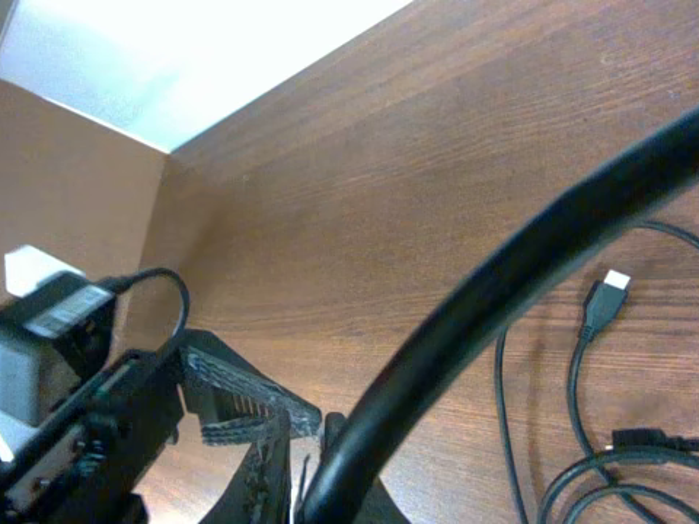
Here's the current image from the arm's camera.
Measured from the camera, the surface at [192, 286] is 78.7 cm away.
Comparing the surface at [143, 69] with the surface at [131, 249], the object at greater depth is the surface at [131, 249].
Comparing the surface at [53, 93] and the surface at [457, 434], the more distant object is the surface at [53, 93].
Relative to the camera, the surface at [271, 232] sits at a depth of 66.4 cm.
